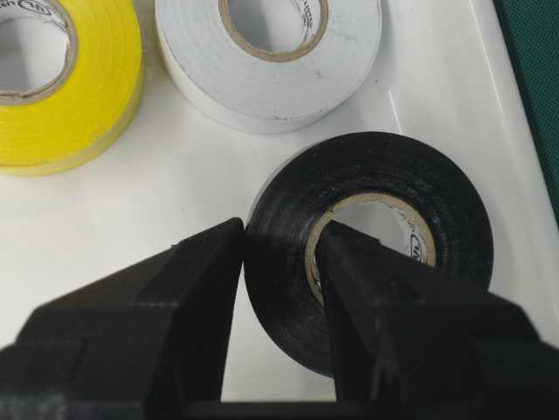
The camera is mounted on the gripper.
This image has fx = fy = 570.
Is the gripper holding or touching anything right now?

Its fingers are around one side of the black tape roll, apparently gripping it.

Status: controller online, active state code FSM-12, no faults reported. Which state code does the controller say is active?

FSM-12

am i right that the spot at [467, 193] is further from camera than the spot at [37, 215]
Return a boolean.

false

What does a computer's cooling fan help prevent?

Overheating.

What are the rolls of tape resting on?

A white tray or similar white surface.

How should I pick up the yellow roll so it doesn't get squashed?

Grip it gently by its rim.

